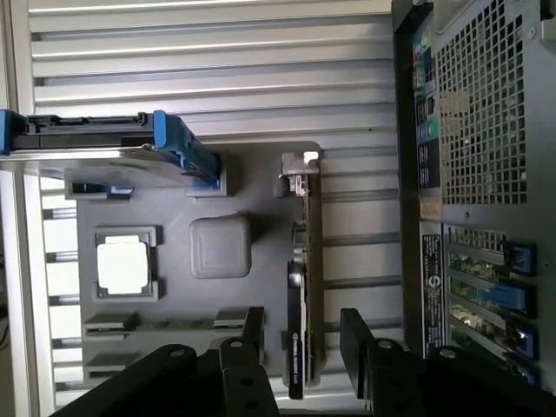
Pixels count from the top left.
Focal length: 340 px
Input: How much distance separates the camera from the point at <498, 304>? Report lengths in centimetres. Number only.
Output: 18.6
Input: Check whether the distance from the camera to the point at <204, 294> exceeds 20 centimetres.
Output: Yep
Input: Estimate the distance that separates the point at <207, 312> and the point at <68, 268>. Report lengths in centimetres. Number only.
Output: 13.4
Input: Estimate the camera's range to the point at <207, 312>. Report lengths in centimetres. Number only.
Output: 30.4
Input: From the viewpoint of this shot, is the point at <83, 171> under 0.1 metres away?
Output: Nope
